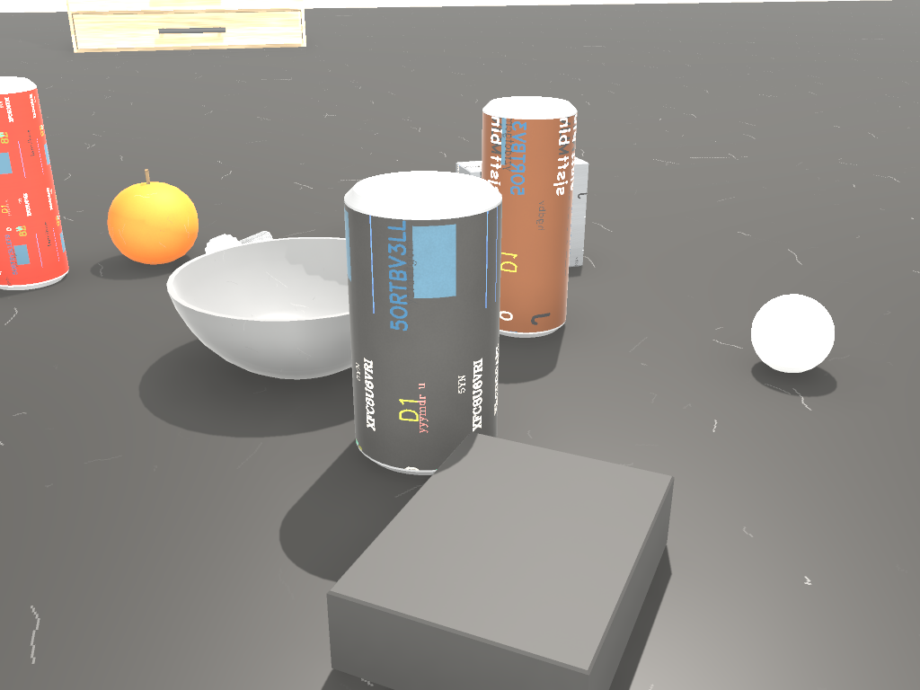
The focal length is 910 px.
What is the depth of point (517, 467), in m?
0.347
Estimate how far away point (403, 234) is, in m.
0.353
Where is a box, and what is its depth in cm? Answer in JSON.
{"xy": [504, 574], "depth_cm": 28.8}
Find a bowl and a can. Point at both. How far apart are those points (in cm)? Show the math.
Bowl: at (270, 294), depth ≈ 55.1 cm
Can: at (532, 207), depth ≈ 50.6 cm
Difference in the image plane ≈ 16.2 cm
Depth difference = 55.1 - 50.6 = 4.5 cm
Distance = sqrt(difference in the image plane^2 + depth difference^2) = sqrt(16.2^2 + 4.5^2) = 16.8 cm
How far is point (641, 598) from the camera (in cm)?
31.7
